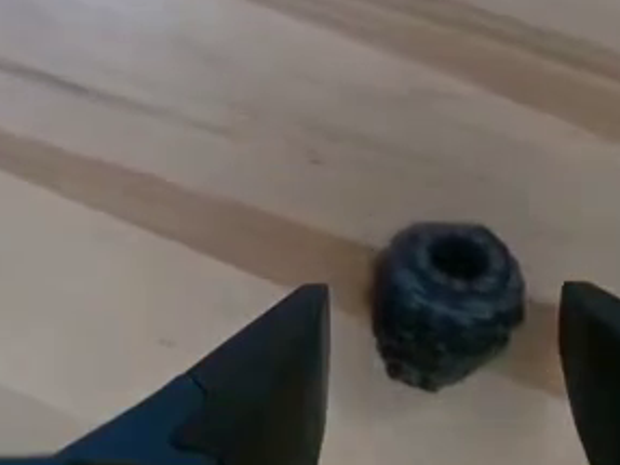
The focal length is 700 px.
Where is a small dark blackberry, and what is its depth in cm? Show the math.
Location: (448, 280)
Edge pixels: (449, 223), (449, 383)
Apparent size = 383 − 223 = 160 px
Real size ≈ 2.5 cm
Distance = focal length × real size / apparent size = 700 × 2.5 / 160 = 10.9 cm
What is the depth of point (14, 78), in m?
0.123
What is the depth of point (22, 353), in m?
0.139
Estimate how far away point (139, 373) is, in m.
0.136
